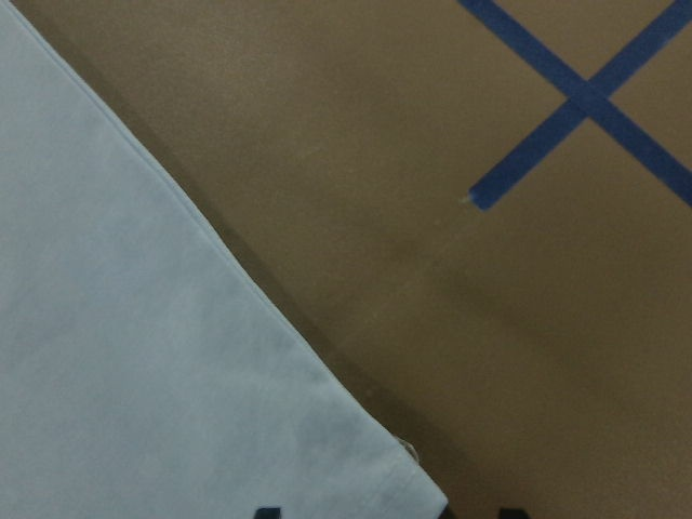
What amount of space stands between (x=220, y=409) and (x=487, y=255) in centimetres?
10.8

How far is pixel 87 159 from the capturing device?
0.196 metres

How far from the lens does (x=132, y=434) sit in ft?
0.568

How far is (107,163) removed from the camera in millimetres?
195

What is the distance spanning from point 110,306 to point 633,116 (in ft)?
0.671

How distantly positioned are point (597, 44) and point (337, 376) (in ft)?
0.522

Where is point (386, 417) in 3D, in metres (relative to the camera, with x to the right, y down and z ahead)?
(0.013, 0.054, 0.169)

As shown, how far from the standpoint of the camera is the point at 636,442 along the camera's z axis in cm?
16.1

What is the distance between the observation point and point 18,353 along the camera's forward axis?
0.598 feet

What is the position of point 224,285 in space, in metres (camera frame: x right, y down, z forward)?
(-0.044, 0.010, 0.181)

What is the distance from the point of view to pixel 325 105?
19.5 centimetres

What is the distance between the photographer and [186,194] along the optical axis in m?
0.191

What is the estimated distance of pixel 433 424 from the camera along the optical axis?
167 mm

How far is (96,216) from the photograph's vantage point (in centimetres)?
19.1

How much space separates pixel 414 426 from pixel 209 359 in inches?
2.94

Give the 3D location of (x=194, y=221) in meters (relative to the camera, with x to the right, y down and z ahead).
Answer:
(-0.057, -0.014, 0.187)

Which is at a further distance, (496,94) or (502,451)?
(496,94)

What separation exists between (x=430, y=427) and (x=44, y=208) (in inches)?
6.54

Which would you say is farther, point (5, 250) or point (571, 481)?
point (5, 250)

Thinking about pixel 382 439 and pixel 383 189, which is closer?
pixel 382 439

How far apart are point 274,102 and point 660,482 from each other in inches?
7.43
